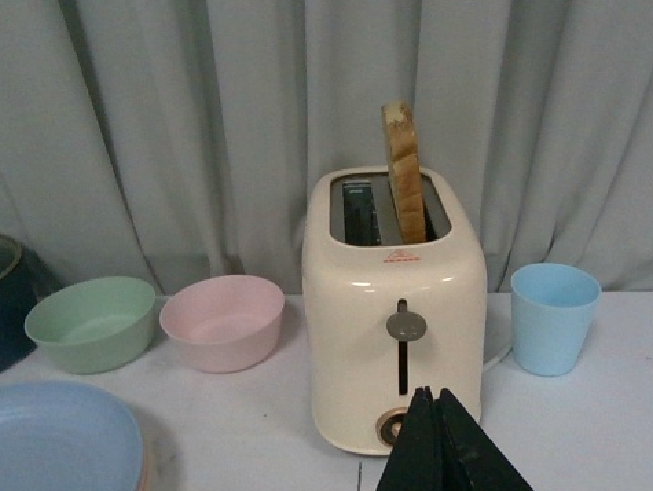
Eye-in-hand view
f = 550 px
Checking: how far is the spot at (648, 26) from my camera right now, in centimeters? Number only.
43.3
Determine whether the spot at (447, 344) is positioned at a distance of less than 90 cm from the camera. True or false?
True.
Find the depth of the spot at (246, 249). Report lengths in centimeters. Number only.
59.4
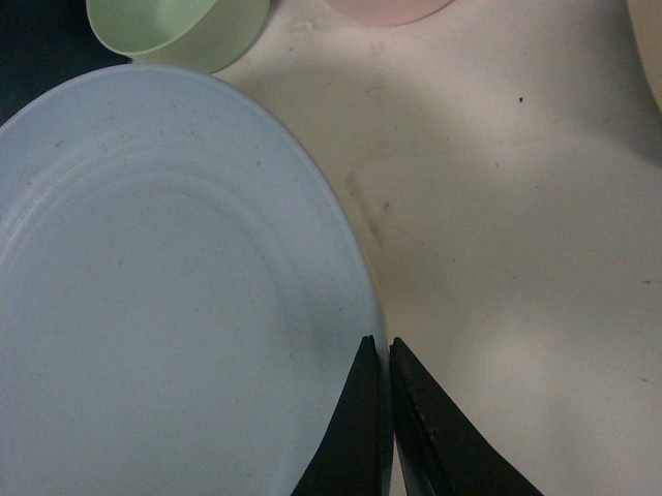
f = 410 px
Checking: how far is the spot at (612, 473) from my camera right now, in centimeters? Number only.
15.1
Determine whether the spot at (438, 438) is positioned at a distance of less than 10 cm from the camera. True or false?
True.
Find the depth of the spot at (364, 403). Report lengths in centimeters. Number only.
7.6
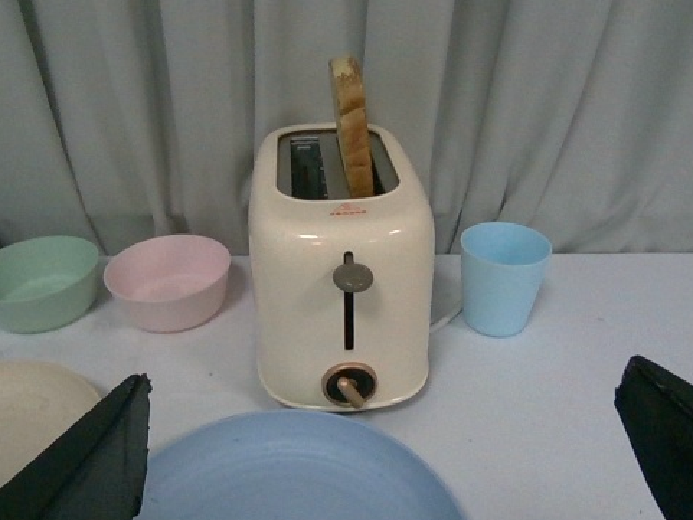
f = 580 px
Checking: how far is the spot at (682, 82) from my camera right now, in centimeters? Number only.
52.9
Determine whether the spot at (160, 366) is positioned at a distance of less than 120 cm from the camera. True or false?
True.
Find the depth of the spot at (522, 306). Report lengths in centimeters. Number only.
50.6
